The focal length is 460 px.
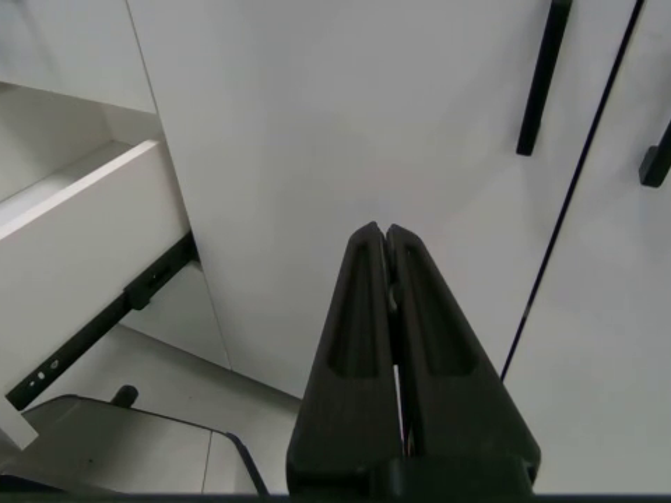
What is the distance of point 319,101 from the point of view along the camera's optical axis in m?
0.370

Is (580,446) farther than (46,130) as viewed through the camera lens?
No

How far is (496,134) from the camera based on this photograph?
32.0 centimetres

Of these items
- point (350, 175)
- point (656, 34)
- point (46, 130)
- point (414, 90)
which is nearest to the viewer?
point (656, 34)

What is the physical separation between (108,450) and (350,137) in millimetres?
461

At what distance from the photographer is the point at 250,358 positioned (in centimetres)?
68.4

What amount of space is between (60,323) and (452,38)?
445 mm

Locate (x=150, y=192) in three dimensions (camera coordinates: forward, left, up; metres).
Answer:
(0.514, 0.209, 0.066)

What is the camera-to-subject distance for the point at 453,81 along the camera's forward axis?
312 mm

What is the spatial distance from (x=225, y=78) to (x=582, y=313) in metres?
0.371

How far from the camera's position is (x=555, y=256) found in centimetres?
35.6

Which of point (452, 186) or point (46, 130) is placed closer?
point (452, 186)

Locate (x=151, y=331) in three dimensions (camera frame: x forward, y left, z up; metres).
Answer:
(0.771, 0.311, -0.137)

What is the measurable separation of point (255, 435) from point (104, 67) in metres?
0.546

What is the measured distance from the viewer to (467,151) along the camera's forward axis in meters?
0.337

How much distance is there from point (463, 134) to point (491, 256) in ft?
0.367

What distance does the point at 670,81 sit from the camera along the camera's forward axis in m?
0.255

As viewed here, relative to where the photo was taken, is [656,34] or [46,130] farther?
[46,130]

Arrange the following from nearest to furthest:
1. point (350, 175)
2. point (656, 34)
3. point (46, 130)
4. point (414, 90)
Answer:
point (656, 34)
point (414, 90)
point (350, 175)
point (46, 130)

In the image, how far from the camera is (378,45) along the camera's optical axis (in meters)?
0.321

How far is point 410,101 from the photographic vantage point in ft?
1.095

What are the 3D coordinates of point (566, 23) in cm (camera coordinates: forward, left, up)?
(24.6, -13.0, 12.9)
